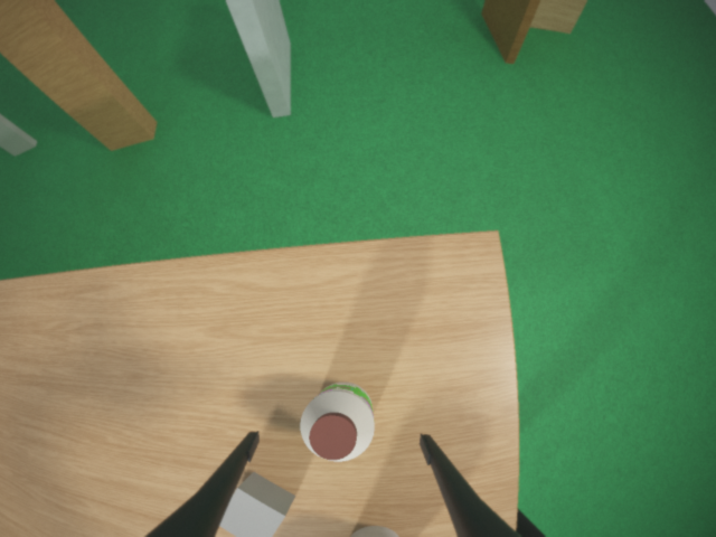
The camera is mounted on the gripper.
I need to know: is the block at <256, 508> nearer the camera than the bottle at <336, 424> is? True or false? False
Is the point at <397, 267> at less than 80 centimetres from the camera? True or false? True
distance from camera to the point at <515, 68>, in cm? Roughly 147.1 centimetres.
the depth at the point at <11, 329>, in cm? About 33.1 centimetres from the camera.
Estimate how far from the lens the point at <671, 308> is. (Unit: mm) The depth is 1188 millimetres.
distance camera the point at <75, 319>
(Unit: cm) 33.3 centimetres or so.
